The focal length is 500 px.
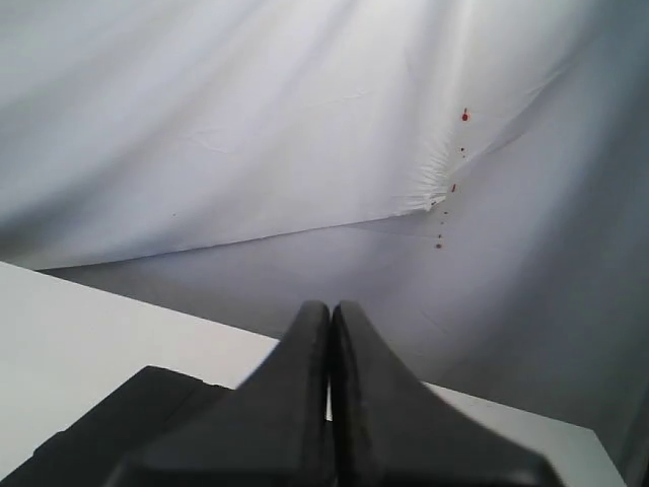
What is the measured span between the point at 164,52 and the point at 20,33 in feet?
0.93

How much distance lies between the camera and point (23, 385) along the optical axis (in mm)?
521

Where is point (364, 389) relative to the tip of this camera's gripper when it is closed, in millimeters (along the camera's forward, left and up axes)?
(-43, -5, 8)

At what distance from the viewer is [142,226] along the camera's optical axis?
103.0 centimetres

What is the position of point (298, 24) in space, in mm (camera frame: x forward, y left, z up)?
(900, 45, 356)

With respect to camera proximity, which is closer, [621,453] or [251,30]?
[251,30]

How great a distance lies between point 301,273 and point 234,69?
414mm

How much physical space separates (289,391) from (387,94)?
882 mm

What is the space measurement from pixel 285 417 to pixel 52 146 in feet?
3.61

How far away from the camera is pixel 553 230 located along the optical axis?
936 mm

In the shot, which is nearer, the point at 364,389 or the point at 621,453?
the point at 364,389

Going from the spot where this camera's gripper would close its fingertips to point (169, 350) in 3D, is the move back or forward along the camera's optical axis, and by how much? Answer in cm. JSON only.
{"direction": "forward", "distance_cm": 52.9}

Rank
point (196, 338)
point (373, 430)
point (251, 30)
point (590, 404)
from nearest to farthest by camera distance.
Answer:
point (373, 430) → point (196, 338) → point (251, 30) → point (590, 404)

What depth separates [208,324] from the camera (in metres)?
0.74

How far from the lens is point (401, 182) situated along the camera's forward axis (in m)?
0.94

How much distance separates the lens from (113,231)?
1.04 metres

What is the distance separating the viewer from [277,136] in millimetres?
957

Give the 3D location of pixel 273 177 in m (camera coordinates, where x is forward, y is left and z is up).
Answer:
(0.976, 0.099, 0.091)

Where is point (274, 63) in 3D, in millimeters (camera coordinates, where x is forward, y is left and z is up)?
(924, 91, 295)

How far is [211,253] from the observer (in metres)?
1.03

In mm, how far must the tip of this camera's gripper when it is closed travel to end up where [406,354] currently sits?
934

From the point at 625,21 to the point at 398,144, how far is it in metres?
0.42

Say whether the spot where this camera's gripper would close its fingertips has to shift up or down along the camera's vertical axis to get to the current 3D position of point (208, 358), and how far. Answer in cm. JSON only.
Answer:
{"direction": "down", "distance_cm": 14.1}

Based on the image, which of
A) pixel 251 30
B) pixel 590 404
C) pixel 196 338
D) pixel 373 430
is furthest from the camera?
pixel 590 404

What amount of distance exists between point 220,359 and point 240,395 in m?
0.61

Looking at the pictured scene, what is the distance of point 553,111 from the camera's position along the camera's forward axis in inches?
35.23

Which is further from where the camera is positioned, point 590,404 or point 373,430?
point 590,404
